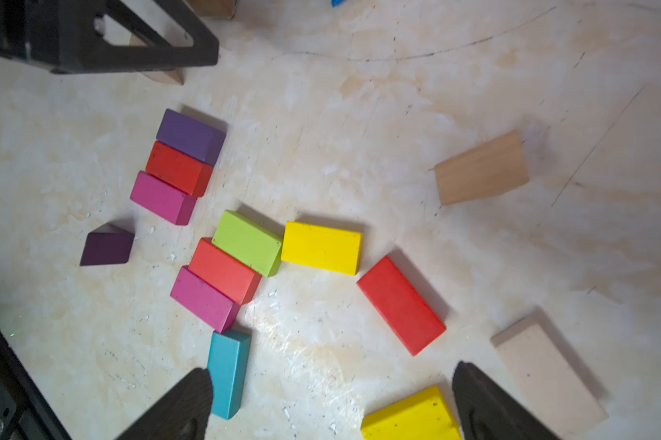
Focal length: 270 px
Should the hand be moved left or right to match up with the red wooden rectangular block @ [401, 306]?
right
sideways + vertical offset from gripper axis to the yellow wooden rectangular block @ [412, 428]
0.054 meters to the right, then 0.107 meters down
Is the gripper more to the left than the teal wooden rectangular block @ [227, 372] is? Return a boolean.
false
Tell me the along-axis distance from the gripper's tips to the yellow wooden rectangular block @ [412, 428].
around 0.044 meters
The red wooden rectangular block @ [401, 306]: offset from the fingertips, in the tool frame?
0.048 meters to the right, then 0.042 meters down, then 0.083 meters forward
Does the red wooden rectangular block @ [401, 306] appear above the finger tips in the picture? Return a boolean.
true
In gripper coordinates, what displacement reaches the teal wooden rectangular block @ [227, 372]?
0.086 meters to the left, then 0.110 meters down, then 0.084 meters forward
